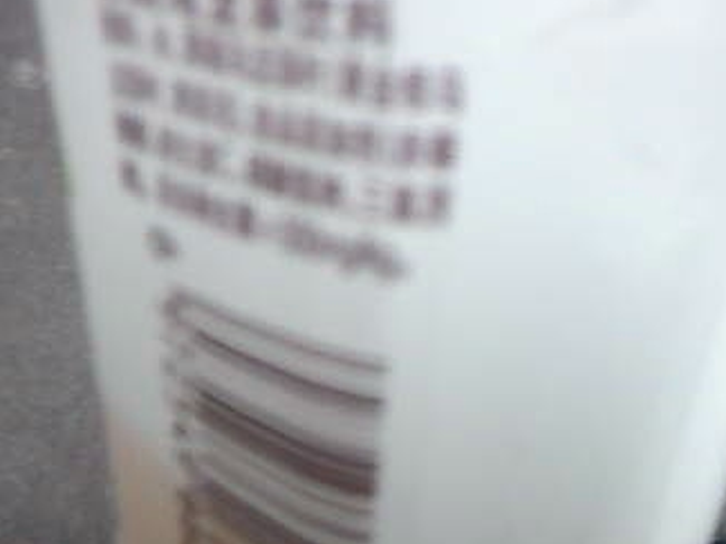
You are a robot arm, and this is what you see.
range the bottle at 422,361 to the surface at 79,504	197 mm
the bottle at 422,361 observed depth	57 mm
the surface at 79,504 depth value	234 mm
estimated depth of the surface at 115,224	63 mm
